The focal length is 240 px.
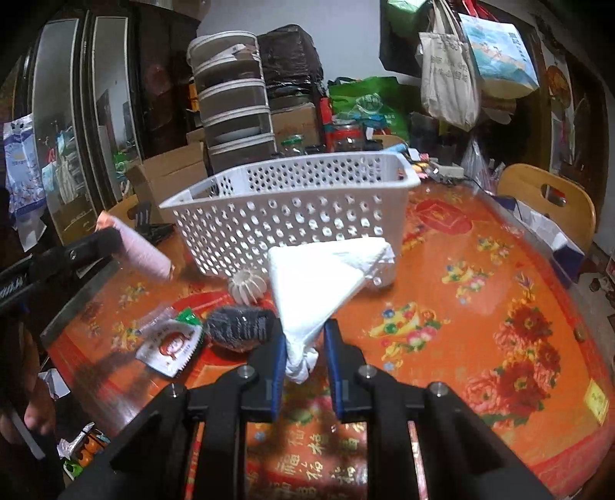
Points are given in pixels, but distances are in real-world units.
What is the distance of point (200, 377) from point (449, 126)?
1.262 metres

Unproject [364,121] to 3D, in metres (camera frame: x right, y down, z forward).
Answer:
(0.294, -0.693, 0.968)

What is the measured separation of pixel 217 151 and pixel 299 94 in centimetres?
54.8

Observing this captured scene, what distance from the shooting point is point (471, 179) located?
575mm

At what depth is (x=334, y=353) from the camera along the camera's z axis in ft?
0.310

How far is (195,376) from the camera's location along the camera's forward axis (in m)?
0.193

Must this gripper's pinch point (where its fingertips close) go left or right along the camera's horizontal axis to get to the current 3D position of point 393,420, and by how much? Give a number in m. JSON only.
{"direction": "right", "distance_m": 0.025}

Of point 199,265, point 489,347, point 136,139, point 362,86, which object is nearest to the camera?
point 489,347

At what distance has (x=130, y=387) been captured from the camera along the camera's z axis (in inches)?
7.01

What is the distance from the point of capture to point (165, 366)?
179mm

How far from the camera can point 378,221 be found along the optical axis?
197 millimetres

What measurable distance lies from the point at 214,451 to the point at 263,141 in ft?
2.630

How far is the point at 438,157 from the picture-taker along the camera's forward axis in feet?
2.081

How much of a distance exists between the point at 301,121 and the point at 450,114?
0.672 metres

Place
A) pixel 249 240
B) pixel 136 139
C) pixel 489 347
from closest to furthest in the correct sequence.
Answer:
pixel 489 347, pixel 249 240, pixel 136 139

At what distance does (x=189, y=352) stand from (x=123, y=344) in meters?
0.139

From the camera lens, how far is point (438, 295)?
234 mm

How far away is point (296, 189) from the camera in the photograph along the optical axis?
19.7 cm

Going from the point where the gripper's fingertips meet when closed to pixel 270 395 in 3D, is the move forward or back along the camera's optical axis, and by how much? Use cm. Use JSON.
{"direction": "back", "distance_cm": 6.0}

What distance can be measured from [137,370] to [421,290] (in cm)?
34.1

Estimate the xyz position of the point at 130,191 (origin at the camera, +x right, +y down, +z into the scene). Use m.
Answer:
(-1.463, -0.611, 1.516)

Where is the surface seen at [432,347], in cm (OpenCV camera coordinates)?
(11.6, 7.6, 18.3)

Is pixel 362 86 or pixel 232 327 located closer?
pixel 232 327

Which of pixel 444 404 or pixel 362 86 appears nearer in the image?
pixel 444 404

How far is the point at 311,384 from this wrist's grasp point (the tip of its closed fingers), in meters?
0.080

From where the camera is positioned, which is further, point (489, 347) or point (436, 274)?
point (436, 274)

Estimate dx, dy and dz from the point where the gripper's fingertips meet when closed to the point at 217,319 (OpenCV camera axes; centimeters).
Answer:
(-8.0, 1.3, 7.1)
